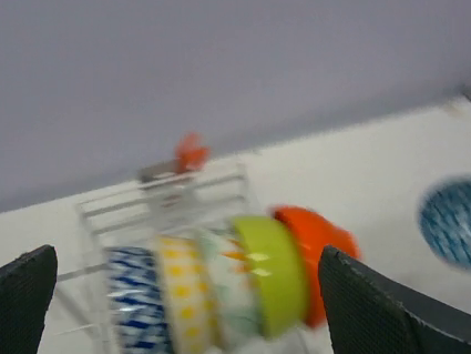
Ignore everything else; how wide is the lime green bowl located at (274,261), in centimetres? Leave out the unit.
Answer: 4.0
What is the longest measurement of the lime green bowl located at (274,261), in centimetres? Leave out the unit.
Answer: 9.0
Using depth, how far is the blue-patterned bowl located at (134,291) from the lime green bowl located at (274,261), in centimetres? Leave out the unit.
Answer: 10.8
